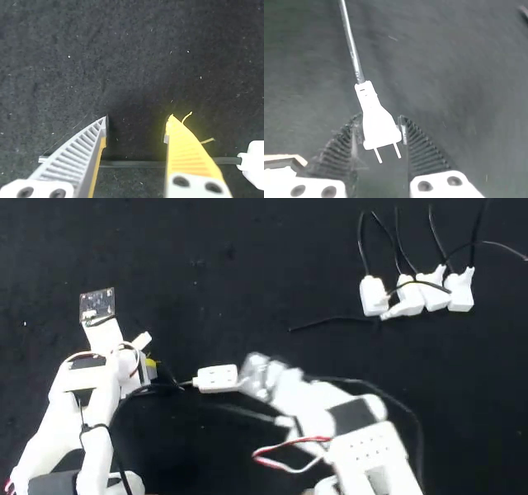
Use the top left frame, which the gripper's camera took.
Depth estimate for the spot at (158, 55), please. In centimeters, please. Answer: 11.6 centimeters
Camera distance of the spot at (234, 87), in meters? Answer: 0.124 meters
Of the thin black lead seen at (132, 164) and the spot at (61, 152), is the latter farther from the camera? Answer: no
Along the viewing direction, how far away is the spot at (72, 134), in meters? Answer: 0.120 meters
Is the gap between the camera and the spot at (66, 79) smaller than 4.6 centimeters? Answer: no
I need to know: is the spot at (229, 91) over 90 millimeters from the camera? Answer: yes
